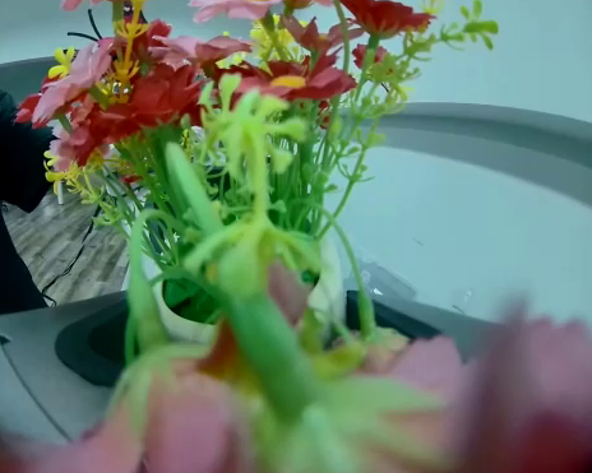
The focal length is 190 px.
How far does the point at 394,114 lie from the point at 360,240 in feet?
2.142

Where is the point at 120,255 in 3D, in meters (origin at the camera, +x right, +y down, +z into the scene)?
(-1.624, 0.262, 1.377)

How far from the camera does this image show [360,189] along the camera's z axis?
1.041 meters

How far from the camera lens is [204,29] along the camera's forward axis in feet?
4.609

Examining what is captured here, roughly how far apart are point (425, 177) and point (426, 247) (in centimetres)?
27.8

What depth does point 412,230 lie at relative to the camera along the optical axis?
0.803 m

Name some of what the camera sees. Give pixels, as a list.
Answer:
- pot (177,321)

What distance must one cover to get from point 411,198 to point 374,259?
334 mm

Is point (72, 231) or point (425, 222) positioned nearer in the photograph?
point (425, 222)

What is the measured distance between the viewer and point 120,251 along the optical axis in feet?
4.641

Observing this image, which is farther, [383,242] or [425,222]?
[383,242]

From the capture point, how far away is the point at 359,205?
1.055 meters

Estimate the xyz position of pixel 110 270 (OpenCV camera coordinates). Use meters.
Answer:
(-1.511, 0.374, 1.171)

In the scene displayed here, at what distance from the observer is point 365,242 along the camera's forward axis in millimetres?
1020

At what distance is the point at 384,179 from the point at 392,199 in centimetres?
10.9

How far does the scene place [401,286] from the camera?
31.24 inches

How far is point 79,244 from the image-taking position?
4.040ft
